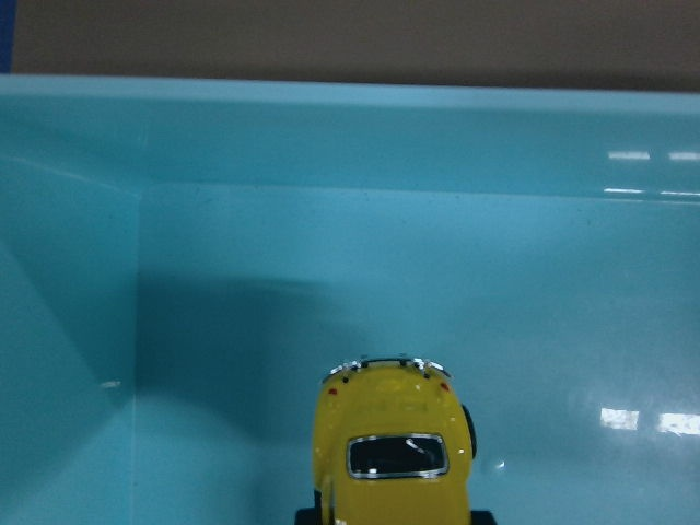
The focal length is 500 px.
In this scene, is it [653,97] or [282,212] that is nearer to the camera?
[653,97]

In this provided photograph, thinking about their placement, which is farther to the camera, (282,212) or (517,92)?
(282,212)

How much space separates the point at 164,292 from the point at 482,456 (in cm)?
14.9

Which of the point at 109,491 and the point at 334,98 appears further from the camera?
the point at 109,491

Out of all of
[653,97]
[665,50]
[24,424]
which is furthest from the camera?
[665,50]

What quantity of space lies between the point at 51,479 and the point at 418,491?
5.13 inches

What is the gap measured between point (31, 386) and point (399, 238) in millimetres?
139

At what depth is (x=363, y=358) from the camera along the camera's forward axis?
0.684 ft

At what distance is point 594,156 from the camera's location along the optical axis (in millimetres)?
141

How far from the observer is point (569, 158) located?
0.471 feet

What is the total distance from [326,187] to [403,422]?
11.0 centimetres

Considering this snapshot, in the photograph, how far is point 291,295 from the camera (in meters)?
0.210

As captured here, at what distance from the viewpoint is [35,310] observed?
161mm

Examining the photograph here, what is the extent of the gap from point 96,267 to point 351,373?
11.1 cm

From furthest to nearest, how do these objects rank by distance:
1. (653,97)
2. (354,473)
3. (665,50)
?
(665,50)
(354,473)
(653,97)

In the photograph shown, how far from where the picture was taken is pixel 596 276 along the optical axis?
0.658 ft

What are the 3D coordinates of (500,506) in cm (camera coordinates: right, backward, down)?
(6.1, -20.6, 10.1)

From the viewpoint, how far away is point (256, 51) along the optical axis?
20.9 centimetres

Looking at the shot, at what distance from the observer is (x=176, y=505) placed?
0.216 metres

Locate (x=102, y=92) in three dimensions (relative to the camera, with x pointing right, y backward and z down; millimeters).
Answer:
(-53, -109, -36)

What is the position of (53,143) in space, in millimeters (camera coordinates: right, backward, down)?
(-90, -152, -35)

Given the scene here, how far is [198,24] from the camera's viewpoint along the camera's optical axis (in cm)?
21.0

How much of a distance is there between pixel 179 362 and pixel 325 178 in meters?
0.100
